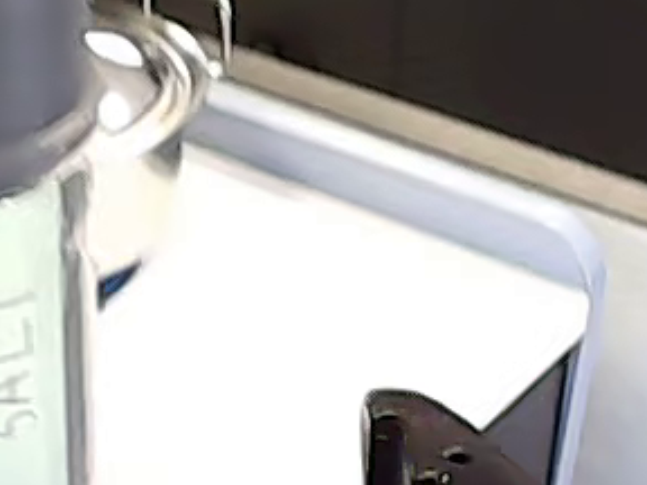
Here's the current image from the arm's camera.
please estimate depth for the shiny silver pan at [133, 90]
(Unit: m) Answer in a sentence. From where the picture was taken, the shiny silver pan at [133, 90] is about 0.332 meters away.
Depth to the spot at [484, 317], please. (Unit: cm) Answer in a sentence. The estimated depth of the spot at [484, 317] from the camera is 32.0 centimeters.
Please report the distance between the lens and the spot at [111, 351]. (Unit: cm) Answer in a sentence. Measured from the camera, the spot at [111, 351] is 30.1 centimeters away.
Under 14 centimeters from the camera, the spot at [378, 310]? Nope
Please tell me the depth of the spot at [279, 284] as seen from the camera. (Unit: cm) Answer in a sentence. The depth of the spot at [279, 284] is 32.7 centimeters.
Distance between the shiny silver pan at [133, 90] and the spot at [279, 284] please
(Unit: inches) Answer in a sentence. In the real scene, the shiny silver pan at [133, 90] and the spot at [279, 284] are separated by 2.2 inches, point to point.
